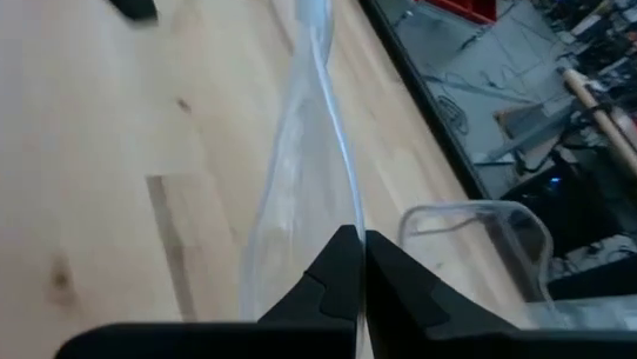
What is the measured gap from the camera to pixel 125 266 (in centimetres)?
20.3

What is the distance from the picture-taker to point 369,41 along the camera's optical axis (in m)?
0.507

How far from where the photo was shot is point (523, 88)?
12.020 feet

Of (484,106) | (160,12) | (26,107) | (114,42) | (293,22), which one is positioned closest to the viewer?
(26,107)

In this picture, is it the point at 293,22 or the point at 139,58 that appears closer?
the point at 139,58

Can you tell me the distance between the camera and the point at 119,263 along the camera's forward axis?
0.662 ft

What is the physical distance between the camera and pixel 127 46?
0.899ft

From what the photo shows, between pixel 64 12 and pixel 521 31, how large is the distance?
4546 millimetres

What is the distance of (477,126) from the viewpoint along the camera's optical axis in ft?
9.286

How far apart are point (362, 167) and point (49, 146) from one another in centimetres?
24.3

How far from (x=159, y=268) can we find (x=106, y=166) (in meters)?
0.068

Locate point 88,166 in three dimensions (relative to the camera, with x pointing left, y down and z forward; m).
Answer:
(0.130, -0.007, 0.217)

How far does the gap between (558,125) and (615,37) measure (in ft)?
6.156

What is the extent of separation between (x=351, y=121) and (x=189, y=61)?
0.166 m

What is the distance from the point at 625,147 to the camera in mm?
1872

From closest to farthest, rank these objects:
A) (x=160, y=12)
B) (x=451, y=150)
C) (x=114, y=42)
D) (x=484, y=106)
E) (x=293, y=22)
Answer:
(x=114, y=42), (x=160, y=12), (x=293, y=22), (x=451, y=150), (x=484, y=106)

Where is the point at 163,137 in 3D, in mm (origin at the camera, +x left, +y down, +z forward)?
(103, -28, 254)

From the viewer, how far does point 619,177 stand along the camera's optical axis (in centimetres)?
200.3

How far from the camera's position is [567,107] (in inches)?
87.25

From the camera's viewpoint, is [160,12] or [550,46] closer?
[160,12]

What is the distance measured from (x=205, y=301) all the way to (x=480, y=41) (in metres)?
4.038

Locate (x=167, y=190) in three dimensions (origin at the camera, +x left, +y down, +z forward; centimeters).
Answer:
(9.4, 0.7, 23.8)

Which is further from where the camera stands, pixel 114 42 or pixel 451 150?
pixel 451 150
